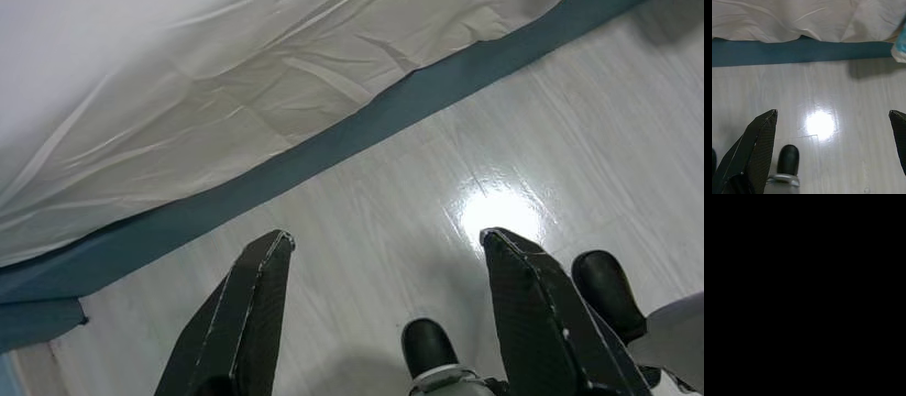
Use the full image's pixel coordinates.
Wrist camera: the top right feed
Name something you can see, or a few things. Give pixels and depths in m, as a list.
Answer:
- pale glossy floor (832, 98): 0.683 m

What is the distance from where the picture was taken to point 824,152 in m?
0.651

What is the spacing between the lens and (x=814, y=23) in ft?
1.289

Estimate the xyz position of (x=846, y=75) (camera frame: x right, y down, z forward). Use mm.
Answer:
(149, -84, 693)

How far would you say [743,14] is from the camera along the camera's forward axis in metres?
0.372

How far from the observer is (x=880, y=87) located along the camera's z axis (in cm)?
70.1

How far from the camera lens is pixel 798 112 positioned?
66.3cm

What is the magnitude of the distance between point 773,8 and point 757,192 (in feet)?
1.149

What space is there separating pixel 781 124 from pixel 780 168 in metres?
0.144

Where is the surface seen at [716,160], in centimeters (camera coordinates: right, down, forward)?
(-29.8, 20.6, 61.7)

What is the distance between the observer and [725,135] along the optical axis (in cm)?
62.9

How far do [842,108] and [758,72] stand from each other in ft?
1.075

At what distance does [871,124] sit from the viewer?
0.683 m

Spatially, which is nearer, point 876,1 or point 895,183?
point 876,1

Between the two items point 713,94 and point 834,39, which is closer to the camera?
point 834,39

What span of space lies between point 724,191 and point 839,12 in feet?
1.230

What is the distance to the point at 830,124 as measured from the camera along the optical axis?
0.669 m

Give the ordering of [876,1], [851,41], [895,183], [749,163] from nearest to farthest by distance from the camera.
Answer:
1. [749,163]
2. [876,1]
3. [851,41]
4. [895,183]
